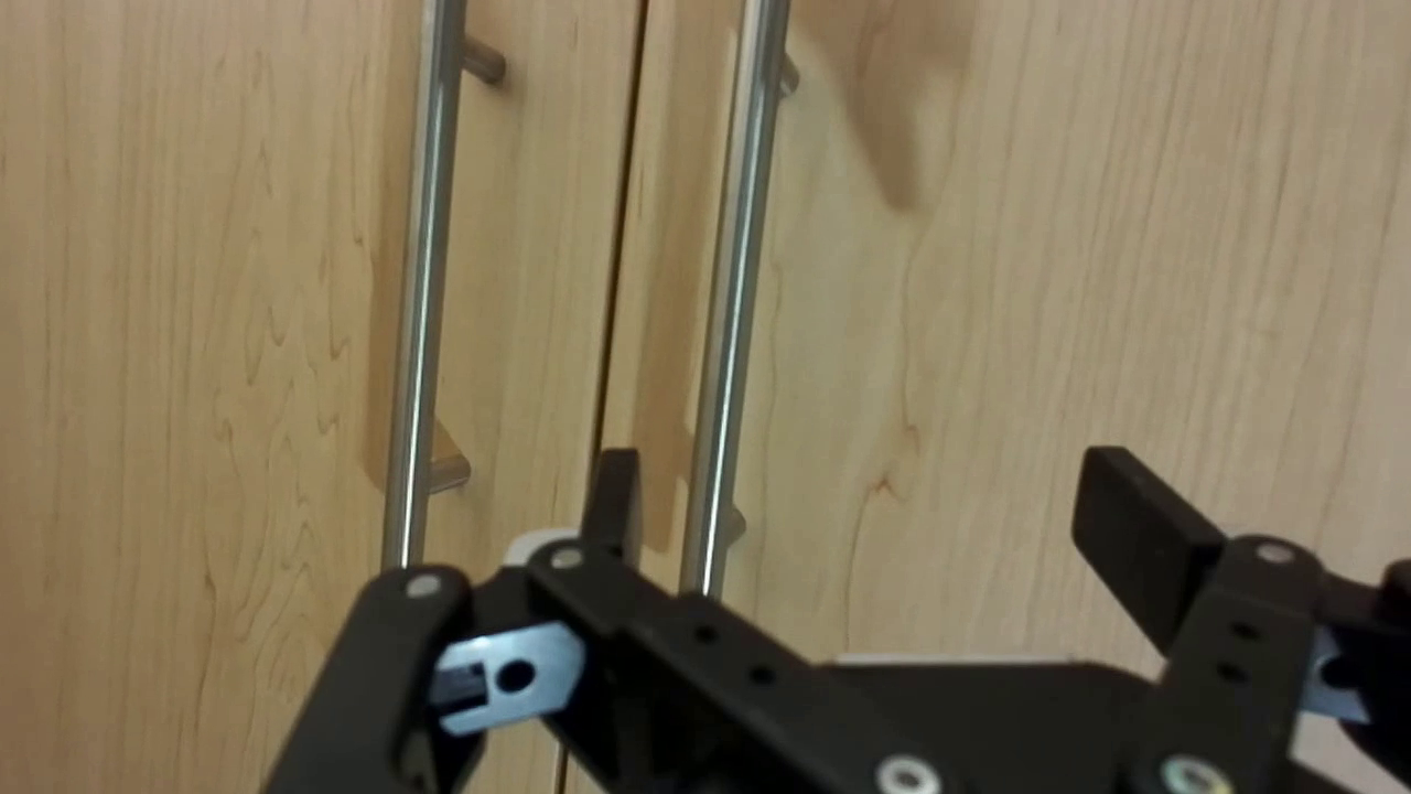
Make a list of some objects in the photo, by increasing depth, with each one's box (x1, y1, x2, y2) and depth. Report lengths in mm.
light wooden cabinet: [604, 0, 1411, 670]; 217 mm
light wooden cabinet: [0, 0, 640, 793]; 285 mm

